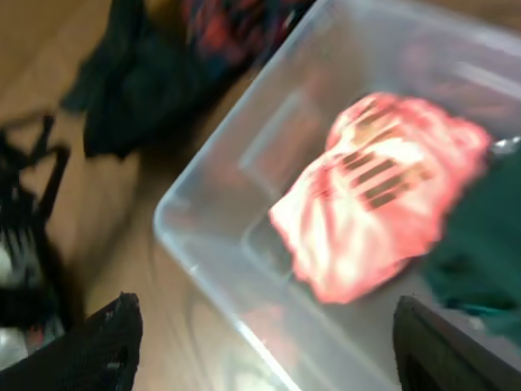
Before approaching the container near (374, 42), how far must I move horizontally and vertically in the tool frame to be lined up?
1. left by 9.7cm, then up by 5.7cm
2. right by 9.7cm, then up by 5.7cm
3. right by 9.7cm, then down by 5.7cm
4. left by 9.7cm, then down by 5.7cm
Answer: 2
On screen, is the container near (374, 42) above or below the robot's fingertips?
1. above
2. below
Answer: 1
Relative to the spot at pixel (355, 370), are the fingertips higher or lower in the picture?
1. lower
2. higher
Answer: 2
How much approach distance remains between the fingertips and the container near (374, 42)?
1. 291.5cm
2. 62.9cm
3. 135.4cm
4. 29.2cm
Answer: 4
